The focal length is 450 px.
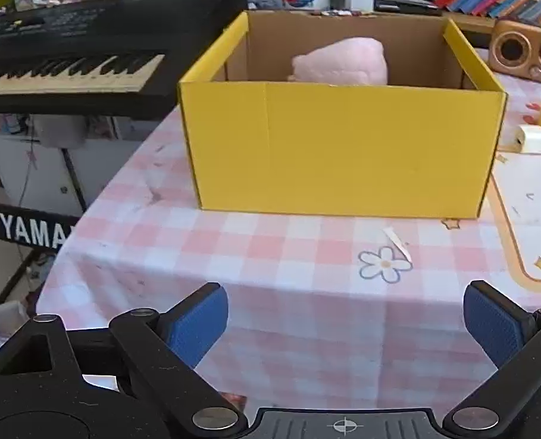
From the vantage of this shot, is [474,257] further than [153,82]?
No

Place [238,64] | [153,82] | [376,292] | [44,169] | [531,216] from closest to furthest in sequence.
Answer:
1. [376,292]
2. [531,216]
3. [238,64]
4. [153,82]
5. [44,169]

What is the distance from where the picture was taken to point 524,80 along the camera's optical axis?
0.569 metres

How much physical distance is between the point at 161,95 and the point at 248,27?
16.0 centimetres

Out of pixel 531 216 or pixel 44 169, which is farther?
pixel 44 169

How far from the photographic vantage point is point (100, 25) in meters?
0.725

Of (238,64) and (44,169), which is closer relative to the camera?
(238,64)

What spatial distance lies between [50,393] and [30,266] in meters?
1.452

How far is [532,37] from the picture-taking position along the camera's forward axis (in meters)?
0.529

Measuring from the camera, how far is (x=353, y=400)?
0.376 m

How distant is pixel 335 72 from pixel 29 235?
940 millimetres

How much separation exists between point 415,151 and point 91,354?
273 mm

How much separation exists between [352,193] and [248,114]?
10.2 centimetres

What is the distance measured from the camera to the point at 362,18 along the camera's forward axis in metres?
0.442

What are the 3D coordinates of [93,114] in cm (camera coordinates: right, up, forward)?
(-26.4, 14.6, 60.5)

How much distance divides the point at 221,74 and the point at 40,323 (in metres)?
0.343

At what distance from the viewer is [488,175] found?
1.028ft

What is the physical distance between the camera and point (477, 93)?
0.271 meters

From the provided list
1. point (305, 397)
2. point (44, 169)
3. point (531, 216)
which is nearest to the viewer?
point (531, 216)

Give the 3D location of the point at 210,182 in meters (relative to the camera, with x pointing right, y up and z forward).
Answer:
(-0.049, 0.029, 0.358)

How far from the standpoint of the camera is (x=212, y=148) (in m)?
0.335

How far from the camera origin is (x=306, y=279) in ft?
1.024

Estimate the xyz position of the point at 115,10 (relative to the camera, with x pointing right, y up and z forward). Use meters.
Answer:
(-0.318, 0.394, 0.765)
